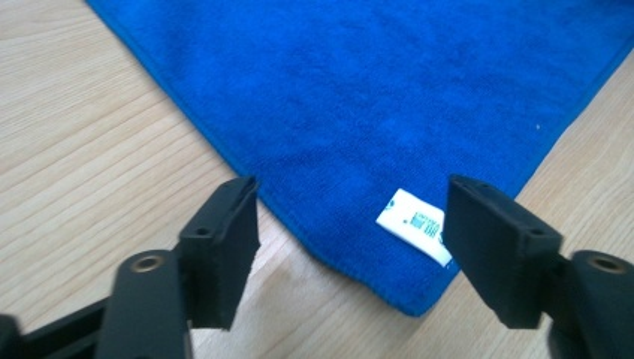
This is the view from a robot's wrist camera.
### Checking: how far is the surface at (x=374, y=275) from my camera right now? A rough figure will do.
around 13 cm

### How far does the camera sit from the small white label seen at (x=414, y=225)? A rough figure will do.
around 14 cm

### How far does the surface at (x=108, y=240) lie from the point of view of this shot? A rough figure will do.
around 14 cm

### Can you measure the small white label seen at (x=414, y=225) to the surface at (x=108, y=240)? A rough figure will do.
around 13 cm

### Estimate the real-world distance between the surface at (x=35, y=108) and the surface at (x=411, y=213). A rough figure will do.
around 20 cm

